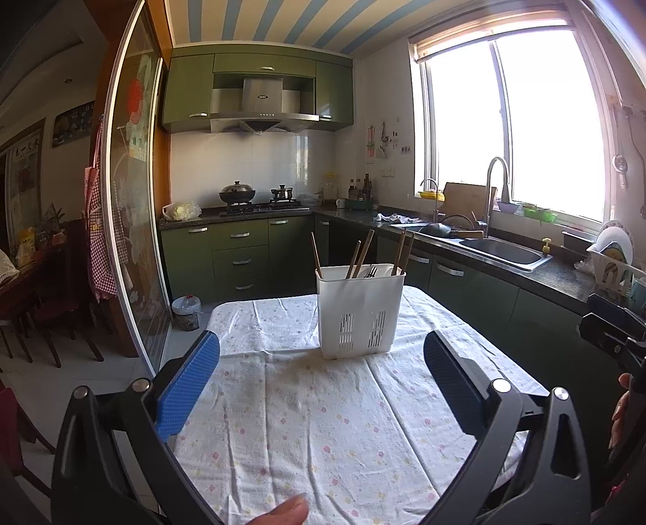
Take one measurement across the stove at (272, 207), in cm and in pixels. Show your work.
Physical span ≈ 67.9 cm
Edges: (226, 209), (301, 206)
Span in pixels = √((301 - 226)² + (209 - 206)²) = 75 px
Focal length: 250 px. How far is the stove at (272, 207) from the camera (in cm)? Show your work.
Distance from the camera = focal length · physical span / span in pixels = 250 · 67.9 / 75 = 226.3 cm
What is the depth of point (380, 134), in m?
1.92
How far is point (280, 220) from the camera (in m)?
1.98
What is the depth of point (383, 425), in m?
0.28
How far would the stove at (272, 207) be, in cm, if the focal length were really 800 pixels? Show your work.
Distance from the camera = focal length · physical span / span in pixels = 800 · 67.9 / 75 = 724.3 cm
